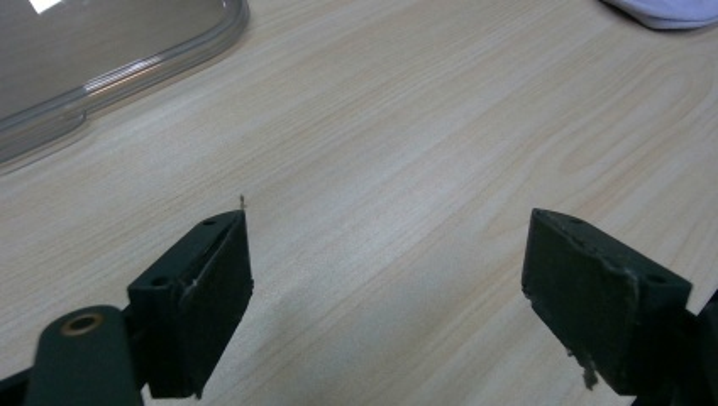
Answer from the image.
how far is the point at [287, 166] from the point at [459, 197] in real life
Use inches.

3

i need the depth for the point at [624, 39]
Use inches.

8

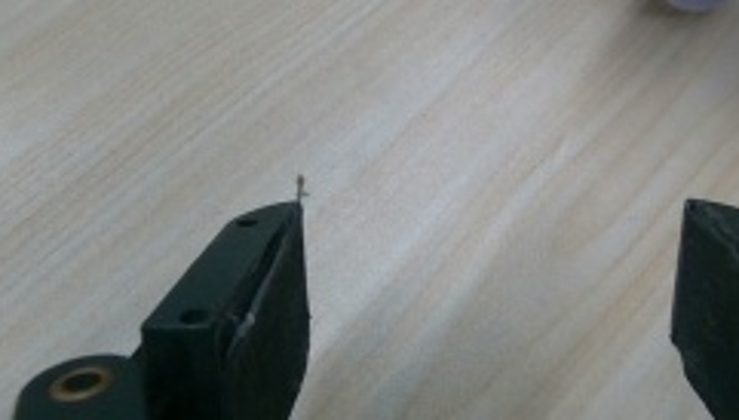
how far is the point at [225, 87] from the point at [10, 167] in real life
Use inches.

2

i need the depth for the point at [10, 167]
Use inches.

6

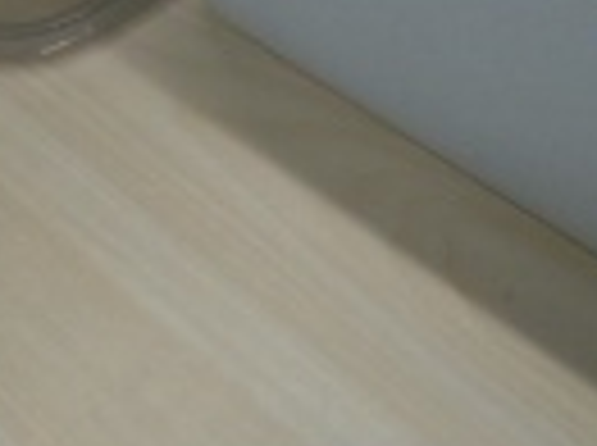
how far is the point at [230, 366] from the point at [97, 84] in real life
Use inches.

4

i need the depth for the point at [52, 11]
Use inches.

13

